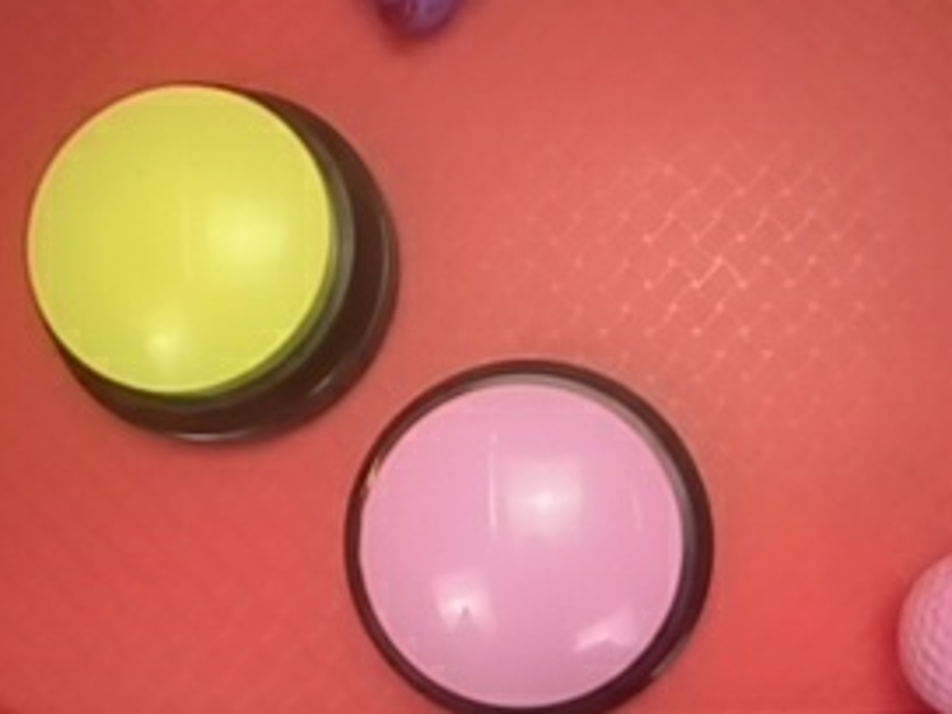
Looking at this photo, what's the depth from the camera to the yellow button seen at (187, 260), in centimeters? 24.5
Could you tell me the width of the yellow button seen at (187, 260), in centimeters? 6.7
